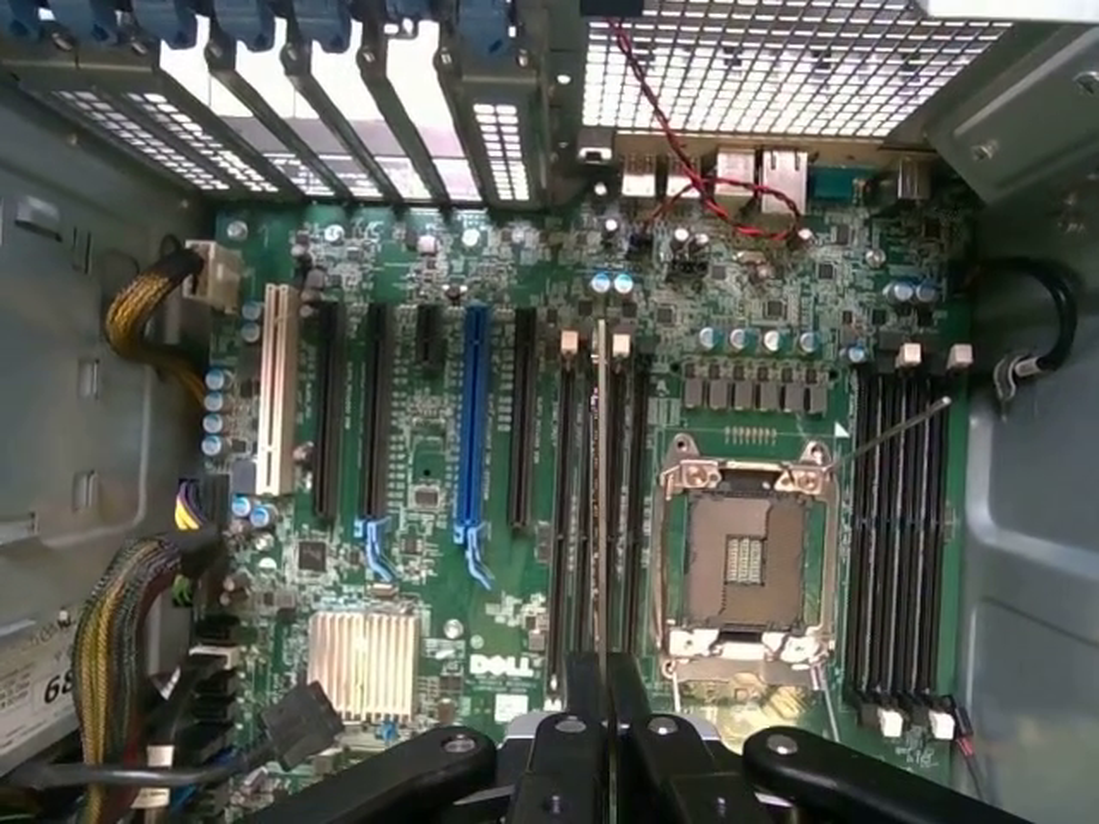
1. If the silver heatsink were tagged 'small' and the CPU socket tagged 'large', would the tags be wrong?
no
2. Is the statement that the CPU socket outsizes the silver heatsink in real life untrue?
no
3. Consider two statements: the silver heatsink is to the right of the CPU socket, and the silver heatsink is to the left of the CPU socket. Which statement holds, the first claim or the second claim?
the second claim
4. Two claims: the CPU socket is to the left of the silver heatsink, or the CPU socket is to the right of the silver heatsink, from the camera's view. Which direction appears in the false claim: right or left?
left
